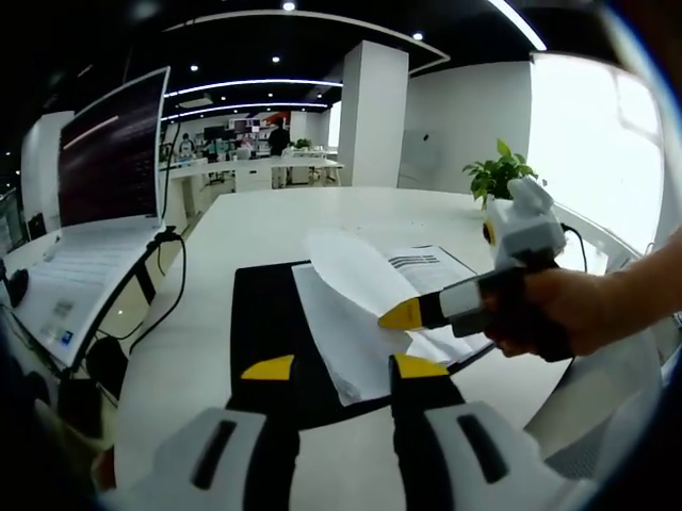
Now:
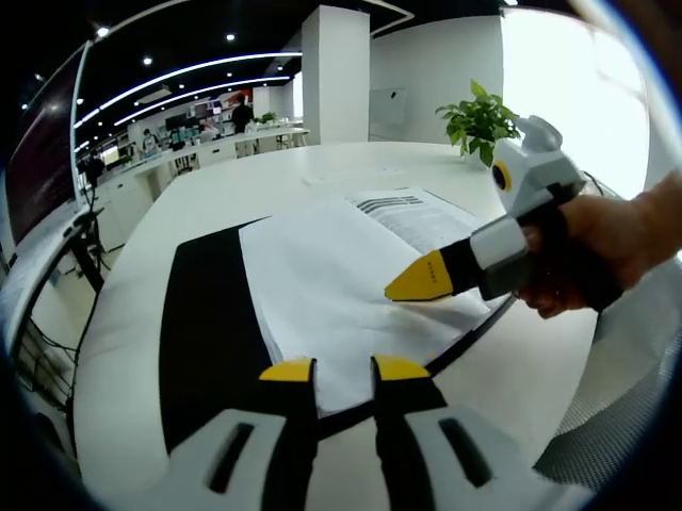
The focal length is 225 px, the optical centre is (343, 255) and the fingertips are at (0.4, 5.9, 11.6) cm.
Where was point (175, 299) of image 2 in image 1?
[239, 316]
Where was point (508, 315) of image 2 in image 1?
[487, 355]
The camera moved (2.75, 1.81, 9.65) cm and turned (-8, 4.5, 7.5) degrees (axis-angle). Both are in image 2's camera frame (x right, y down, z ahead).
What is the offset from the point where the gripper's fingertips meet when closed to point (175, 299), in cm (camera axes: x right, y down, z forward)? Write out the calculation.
Match in image 1: (239, 316)
Lens distortion: too large to triangulate
Depth by eye ≈ 20.2 cm
Right of the camera ≈ -19.4 cm
Down from the camera ≈ 5.1 cm
From the fingertips = (right, down, depth) − fingertips = (-19.4, 5.1, 20.2) − (0.4, 5.9, 11.6) = (-19.8, -0.8, 8.6) cm
Between the fingers? no
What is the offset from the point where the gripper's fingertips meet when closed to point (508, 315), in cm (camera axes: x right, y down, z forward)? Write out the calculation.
Match in image 1: (487, 355)
Lens distortion: too large to triangulate
Depth by eye ≈ 18.1 cm
Right of the camera ≈ 17.3 cm
Down from the camera ≈ 6.3 cm
From the fingertips = (right, down, depth) − fingertips = (17.3, 6.3, 18.1) − (0.4, 5.9, 11.6) = (16.9, 0.4, 6.5) cm
Between the fingers? no
